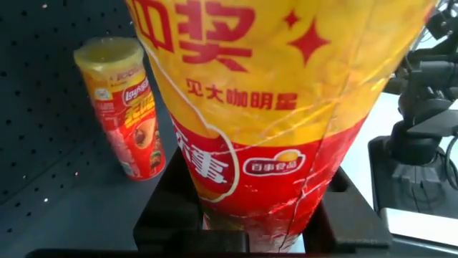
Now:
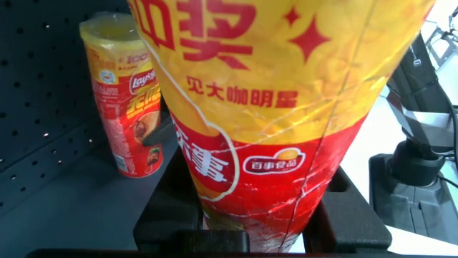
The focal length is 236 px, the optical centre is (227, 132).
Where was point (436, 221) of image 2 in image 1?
[437, 196]
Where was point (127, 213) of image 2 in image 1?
[136, 213]
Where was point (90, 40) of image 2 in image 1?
[83, 65]
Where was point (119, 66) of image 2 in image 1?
[110, 83]
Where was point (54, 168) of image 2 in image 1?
[71, 179]
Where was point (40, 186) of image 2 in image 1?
[60, 196]
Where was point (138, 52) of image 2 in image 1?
[125, 69]
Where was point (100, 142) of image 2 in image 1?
[108, 152]
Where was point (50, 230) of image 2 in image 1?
[71, 232]
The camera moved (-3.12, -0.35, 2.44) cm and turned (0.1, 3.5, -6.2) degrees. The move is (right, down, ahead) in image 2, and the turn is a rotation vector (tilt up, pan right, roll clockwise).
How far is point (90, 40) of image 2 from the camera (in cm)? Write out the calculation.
In image 1: (83, 65)
Lens distortion: small
Without the rotation = (83, 65) rotated by (-0.1, -3.5, 6.2) degrees = (71, 46)
Shift in x = 71 − 90 = -19 px
Pixels from centre = 71 − 227 = -156 px
Depth = (focal length × move right − pixels from centre × move ahead) ÷ shift = (236 × (-3.12) − (-156) × 2.44) ÷ (-19) = (-736.32 − (-380.64)) ÷ (-19) = -355.68 ÷ (-19) = 18.7 cm
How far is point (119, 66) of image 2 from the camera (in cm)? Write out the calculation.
In image 1: (110, 83)
Lens distortion: small
Without the rotation = (110, 83) rotated by (-0.1, -3.5, 6.2) degrees = (98, 68)
Shift in x = 98 − 119 = -21 px
Pixels from centre = 98 − 227 = -129 px
Depth = (focal length × move right − pixels from centre × move ahead) ÷ shift = (236 × (-3.12) − (-129) × 2.44) ÷ (-21) = (-736.32 − (-314.76)) ÷ (-21) = -421.56 ÷ (-21) = 20.1 cm
